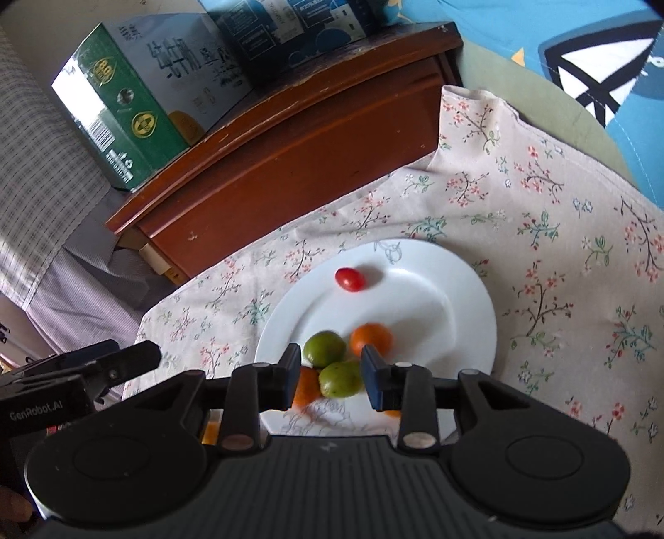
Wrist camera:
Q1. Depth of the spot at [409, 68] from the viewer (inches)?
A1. Around 10.4 in.

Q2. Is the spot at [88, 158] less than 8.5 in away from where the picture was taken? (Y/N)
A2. N

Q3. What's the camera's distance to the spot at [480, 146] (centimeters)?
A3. Estimated at 27.8 cm.

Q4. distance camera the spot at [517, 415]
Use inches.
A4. Roughly 2.3 in.

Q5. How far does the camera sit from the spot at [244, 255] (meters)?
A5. That's 0.407 m.

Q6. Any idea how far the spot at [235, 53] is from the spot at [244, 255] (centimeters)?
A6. Estimated: 38.6 cm.

